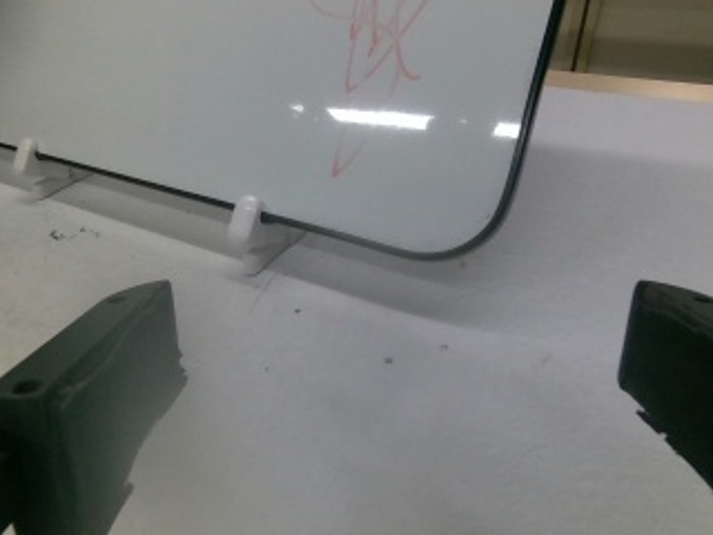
**From where this photo was taken, how far away is pixel column 317, row 453 in centimeters? Number only.**
15.4

**From where this photo was taken, how far away is pixel column 520, row 235 in centimeters? Number only.**
23.5

**From where this photo was taken, how far away is pixel column 495, row 248 in centimeters? Number only.**
22.8

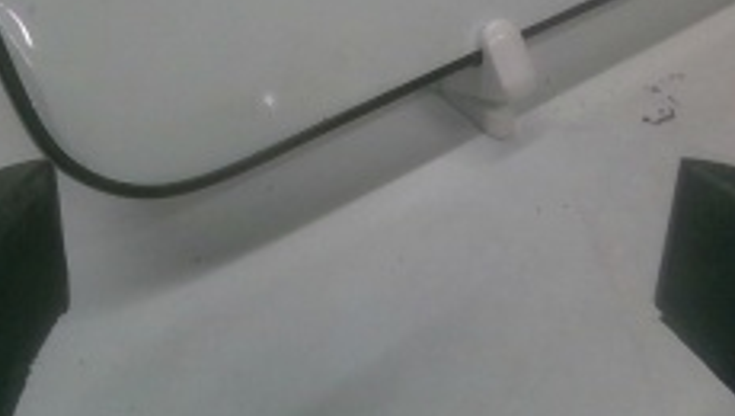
**From where this photo was taken, how far away is pixel column 36, row 113 in centimeters? Number only.**
13.8

**From where this photo was taken, how far away is pixel column 55, row 129 in centimeters? Number only.**
14.1

**From where this photo was taken, how far away is pixel column 222, row 382 in centimeters? Number only.**
15.6

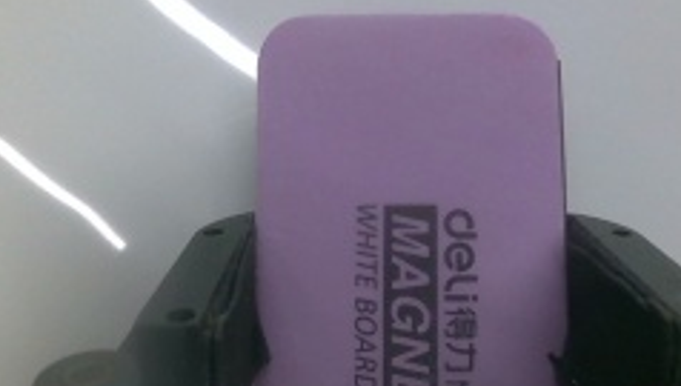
**From where this photo was taken, how far away is pixel column 484, row 98 in centimeters? Number only.**
8.8

**From where this photo was taken, how far away is pixel column 347, row 293 in centimeters? Number only.**
8.6

**From where this photo was taken, how far away is pixel column 167, row 327 in centimeters? Number only.**
6.6

